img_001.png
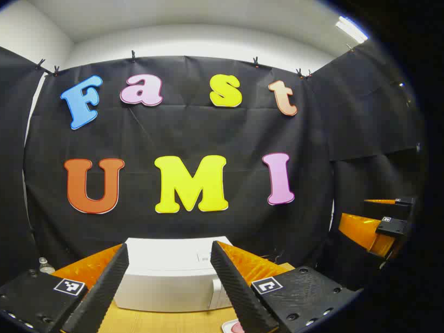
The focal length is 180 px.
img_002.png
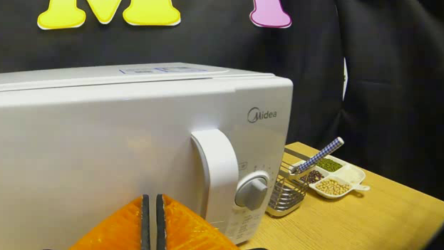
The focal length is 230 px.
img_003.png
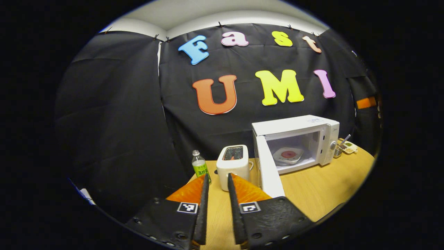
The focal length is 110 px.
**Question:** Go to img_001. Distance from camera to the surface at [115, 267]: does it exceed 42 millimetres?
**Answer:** yes

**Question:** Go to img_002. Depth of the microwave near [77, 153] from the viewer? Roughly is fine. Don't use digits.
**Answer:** one hundred thirteen millimetres

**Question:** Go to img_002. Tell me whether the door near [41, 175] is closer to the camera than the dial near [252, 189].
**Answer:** yes

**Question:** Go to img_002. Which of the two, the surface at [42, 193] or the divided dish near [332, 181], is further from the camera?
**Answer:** the divided dish near [332, 181]

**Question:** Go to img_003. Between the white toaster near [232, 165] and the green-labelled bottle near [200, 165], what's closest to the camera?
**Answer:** the white toaster

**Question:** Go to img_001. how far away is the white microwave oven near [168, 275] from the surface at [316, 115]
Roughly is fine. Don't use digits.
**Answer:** one thousand one hundred ninety-five millimetres

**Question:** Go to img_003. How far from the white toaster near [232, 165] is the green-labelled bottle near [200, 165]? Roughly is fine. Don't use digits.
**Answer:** one hundred thirty-nine millimetres

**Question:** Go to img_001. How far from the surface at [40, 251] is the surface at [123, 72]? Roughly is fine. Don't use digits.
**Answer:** one thousand two hundred seventeen millimetres

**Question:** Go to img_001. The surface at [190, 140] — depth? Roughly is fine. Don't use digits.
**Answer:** seven hundred seventy-six millimetres

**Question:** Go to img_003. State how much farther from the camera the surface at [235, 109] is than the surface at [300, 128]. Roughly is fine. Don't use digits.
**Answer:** three hundred seventy-one millimetres

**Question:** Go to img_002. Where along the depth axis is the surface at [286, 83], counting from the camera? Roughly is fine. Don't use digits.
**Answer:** one hundred eighty-eight millimetres

